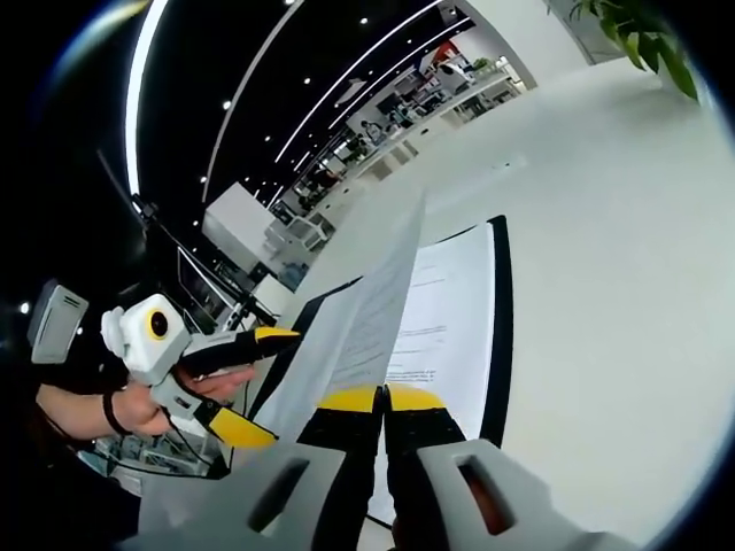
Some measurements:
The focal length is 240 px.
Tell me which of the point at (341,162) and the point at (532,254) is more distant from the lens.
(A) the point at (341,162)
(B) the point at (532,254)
(A) the point at (341,162)
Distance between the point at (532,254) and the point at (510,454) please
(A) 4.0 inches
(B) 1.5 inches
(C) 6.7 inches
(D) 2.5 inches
(C) 6.7 inches
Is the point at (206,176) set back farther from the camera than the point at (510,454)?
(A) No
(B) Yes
(B) Yes
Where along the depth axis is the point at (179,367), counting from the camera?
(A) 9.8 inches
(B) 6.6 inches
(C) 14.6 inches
(B) 6.6 inches
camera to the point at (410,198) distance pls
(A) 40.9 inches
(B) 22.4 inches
(B) 22.4 inches
